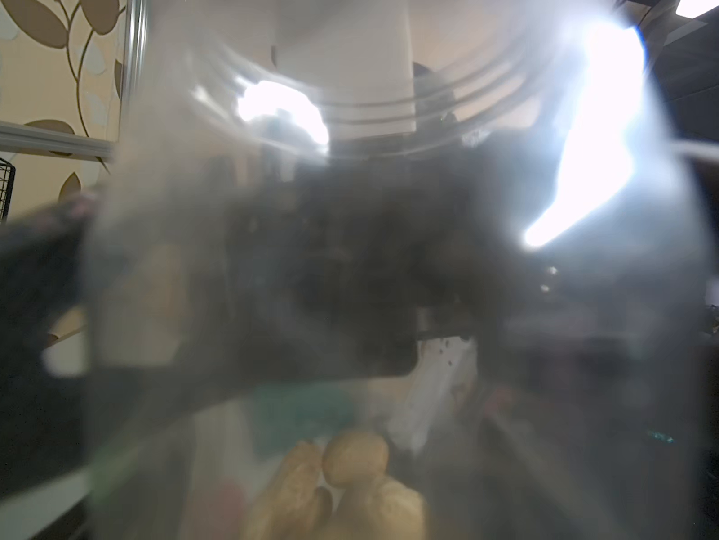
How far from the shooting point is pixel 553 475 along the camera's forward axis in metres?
0.141

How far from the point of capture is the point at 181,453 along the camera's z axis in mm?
86

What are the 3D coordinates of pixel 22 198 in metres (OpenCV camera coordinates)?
(-0.631, -0.125, 0.515)

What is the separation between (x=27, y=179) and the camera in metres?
0.513

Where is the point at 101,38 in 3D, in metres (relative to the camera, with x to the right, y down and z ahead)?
(-0.525, -0.442, 0.572)

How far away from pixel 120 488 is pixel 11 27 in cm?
73.8

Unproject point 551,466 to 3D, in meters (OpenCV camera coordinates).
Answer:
(0.086, 0.083, 0.143)

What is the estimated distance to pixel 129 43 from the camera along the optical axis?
628mm

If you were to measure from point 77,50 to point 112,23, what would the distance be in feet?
0.347

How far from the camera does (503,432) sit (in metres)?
0.144

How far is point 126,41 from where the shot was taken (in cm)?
62.2

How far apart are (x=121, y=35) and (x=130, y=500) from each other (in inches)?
34.88

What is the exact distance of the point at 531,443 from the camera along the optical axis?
14.5 cm

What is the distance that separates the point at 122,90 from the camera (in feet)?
2.087

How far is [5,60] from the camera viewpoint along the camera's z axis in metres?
0.434
